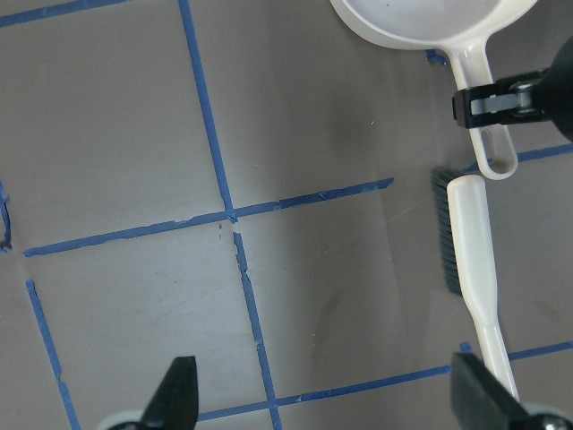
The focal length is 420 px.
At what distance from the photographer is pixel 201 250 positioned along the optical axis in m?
0.48

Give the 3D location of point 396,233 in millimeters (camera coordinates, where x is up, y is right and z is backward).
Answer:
(-22, 117, -480)

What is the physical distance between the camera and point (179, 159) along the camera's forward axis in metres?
0.45

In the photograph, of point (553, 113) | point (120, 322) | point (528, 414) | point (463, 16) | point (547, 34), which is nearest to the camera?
point (528, 414)

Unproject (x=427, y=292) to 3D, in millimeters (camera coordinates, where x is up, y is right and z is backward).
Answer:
(-93, 158, -497)

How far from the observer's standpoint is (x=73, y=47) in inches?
16.60

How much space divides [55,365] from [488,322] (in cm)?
50.5

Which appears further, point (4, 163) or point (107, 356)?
point (107, 356)

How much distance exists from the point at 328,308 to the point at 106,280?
0.846 ft

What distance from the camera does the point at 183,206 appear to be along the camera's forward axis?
18.27 inches

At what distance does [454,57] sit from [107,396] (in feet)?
1.76

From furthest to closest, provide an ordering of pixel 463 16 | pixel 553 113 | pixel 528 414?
pixel 463 16 > pixel 553 113 > pixel 528 414

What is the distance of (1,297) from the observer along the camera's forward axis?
480 mm

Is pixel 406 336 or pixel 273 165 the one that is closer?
pixel 273 165

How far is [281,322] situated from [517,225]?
0.977 ft

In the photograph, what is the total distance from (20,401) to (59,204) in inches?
10.18

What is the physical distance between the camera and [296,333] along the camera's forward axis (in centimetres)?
50.4

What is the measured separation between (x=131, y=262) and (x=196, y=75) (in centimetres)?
22.0

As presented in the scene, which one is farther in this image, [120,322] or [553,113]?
[120,322]

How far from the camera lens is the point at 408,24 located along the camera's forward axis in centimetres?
41.4

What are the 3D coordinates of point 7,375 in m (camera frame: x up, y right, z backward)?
(-0.195, -0.346, -0.502)

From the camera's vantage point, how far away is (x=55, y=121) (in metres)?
0.44

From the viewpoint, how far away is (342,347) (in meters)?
0.51
